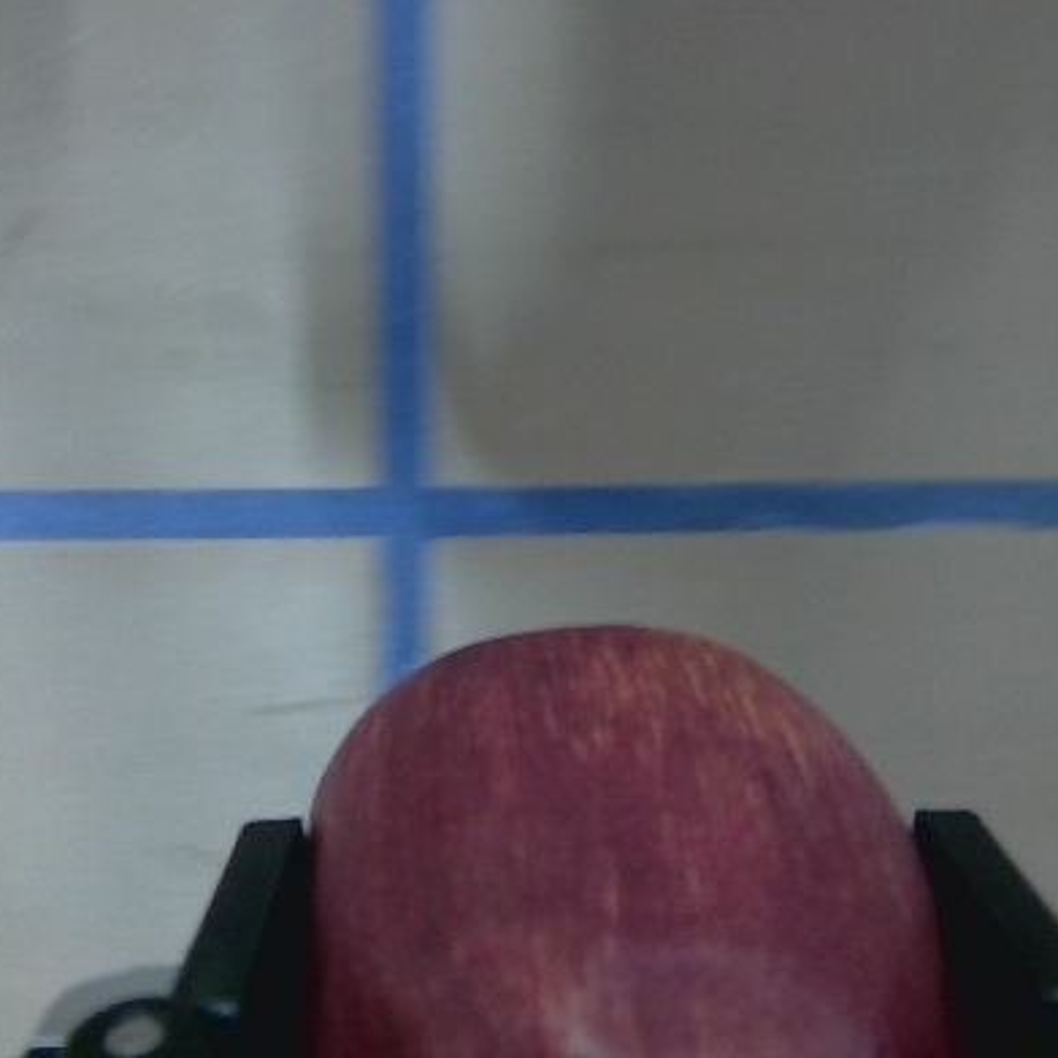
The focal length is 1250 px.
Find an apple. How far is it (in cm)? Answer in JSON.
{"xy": [599, 842], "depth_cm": 13.7}
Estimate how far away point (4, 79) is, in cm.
21.0
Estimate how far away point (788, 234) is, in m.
0.22
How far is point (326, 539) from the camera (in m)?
0.23
